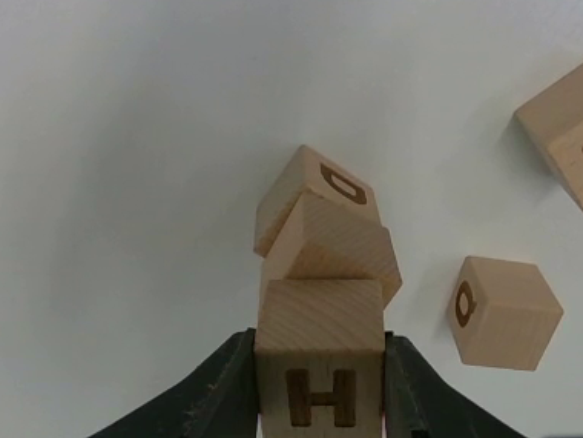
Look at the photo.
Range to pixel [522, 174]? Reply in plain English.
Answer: I'd say 0.206 meters.
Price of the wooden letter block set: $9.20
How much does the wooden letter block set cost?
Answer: It costs $9.20.
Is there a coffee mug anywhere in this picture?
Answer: No, there is no coffee mug in view.
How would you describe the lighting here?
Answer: The lighting is soft and rather dim, with only faint shadows on the surface.
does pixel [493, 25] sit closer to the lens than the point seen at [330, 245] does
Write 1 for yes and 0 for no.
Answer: 0
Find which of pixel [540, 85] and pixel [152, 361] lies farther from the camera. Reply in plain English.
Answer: Probably pixel [152, 361].
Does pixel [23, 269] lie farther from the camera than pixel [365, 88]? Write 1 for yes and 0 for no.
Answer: 1
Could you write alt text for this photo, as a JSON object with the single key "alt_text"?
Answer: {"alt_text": "A dark gripper holds a wooden block marked with the letter H, with other wooden blocks on a pale surface."}
